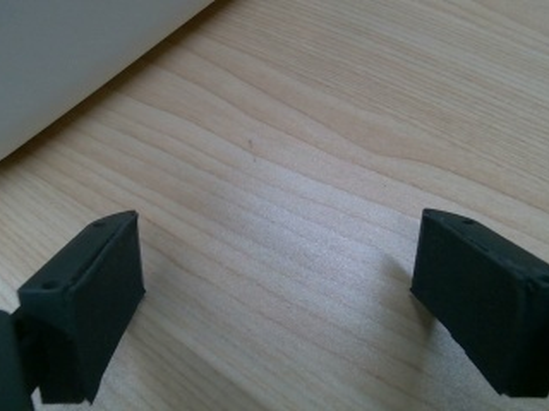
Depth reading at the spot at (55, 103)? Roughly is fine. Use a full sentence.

The depth of the spot at (55, 103) is 5 inches.

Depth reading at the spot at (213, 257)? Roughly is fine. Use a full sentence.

The depth of the spot at (213, 257) is 4 inches.

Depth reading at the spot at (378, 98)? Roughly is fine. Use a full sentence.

The depth of the spot at (378, 98) is 6 inches.

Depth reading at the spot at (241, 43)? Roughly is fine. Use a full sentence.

The depth of the spot at (241, 43) is 6 inches.

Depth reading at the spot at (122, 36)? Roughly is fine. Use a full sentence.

The depth of the spot at (122, 36) is 5 inches.

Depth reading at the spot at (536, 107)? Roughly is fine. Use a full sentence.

The depth of the spot at (536, 107) is 6 inches.

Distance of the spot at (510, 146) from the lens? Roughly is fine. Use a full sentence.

The camera is separated from the spot at (510, 146) by 5 inches.

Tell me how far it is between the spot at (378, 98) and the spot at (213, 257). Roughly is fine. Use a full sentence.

As the crow flies, the spot at (378, 98) to the spot at (213, 257) is 3 inches.

